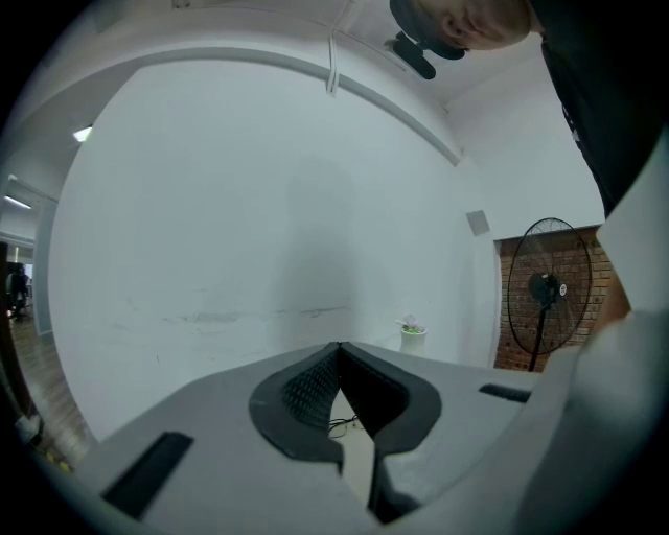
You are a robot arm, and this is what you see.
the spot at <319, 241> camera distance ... 46.0 cm
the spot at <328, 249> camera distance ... 47.2 cm
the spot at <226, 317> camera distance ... 33.3 cm
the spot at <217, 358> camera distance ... 30.9 cm
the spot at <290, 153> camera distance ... 43.2 cm
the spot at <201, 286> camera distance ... 31.2 cm
